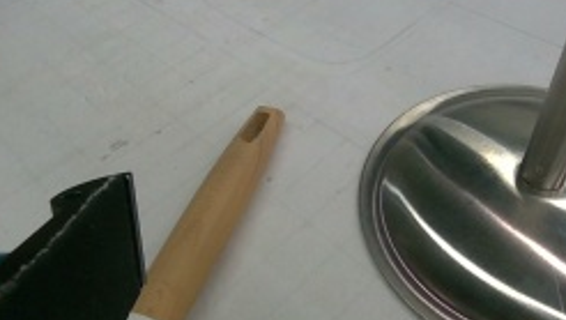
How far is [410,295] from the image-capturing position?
0.185 meters

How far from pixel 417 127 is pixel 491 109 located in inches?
1.47

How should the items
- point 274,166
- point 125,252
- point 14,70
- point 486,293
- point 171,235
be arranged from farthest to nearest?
point 14,70, point 274,166, point 171,235, point 486,293, point 125,252

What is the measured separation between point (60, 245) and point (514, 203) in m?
0.177

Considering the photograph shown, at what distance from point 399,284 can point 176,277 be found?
0.084 metres

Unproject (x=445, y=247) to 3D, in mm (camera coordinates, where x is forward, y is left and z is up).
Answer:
(190, -63, -34)

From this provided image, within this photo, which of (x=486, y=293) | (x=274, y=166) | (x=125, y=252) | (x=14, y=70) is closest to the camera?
(x=125, y=252)

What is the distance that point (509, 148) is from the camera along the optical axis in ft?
0.709

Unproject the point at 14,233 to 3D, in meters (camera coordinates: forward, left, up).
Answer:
(0.231, 0.120, -0.033)

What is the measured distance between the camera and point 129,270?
0.083 meters

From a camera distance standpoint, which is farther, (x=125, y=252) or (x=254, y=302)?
(x=254, y=302)

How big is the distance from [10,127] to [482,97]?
0.251 meters

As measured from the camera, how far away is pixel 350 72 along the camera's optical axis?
0.278 metres

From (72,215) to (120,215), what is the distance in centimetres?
1.1

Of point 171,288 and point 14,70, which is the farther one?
point 14,70

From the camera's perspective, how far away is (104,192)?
77 millimetres

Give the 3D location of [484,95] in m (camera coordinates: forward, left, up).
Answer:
(0.247, -0.102, 0.033)

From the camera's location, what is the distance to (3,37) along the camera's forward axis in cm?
34.4

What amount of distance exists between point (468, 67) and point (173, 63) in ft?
0.557

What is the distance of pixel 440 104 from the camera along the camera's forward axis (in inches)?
9.77

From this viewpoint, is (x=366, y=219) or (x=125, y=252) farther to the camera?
(x=366, y=219)

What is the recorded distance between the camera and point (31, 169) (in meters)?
0.257

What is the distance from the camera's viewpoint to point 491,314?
0.559 ft
